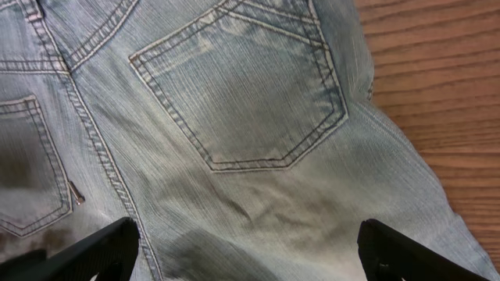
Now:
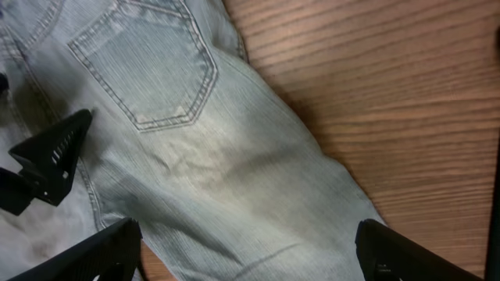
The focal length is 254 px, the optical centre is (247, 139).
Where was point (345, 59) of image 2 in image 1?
[404, 92]
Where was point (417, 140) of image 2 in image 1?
[465, 191]
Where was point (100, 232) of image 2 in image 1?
on the gripper
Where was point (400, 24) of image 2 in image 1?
[477, 60]
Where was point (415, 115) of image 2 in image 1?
[469, 164]
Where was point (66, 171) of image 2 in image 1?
moved
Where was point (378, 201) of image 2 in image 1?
hidden
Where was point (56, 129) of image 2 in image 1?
moved
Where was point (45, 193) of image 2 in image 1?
moved
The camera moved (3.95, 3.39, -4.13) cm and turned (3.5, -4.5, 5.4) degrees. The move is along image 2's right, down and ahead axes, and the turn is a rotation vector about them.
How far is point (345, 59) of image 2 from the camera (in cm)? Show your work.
Same point in image 1: (404, 92)
Lens distortion: small
Without the rotation = (404, 92) rotated by (-3.5, 4.5, -5.4) degrees = (426, 90)
Shift in x = 426 - 345 = 81 px
Pixels from centre = 426 - 247 = 179 px
Depth = (focal length · move right - pixels from centre · move ahead) / shift = (254 · 3.95 - 179 · (-4.13)) / 81 = (1003.3 - (-739.27)) / 81 = 1742.57 / 81 = 21.5 cm
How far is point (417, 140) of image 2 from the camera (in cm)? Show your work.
Same point in image 1: (465, 191)
Lens distortion: small
Without the rotation = (465, 191) rotated by (-3.5, 4.5, -5.4) degrees = (511, 188)
Shift in x = 511 - 417 = 94 px
Pixels from centre = 511 - 247 = 264 px
Depth = (focal length · move right - pixels from centre · move ahead) / shift = (254 · 3.95 - 264 · (-4.13)) / 94 = (1003.3 - (-1090.32)) / 94 = 2093.62 / 94 = 22.3 cm
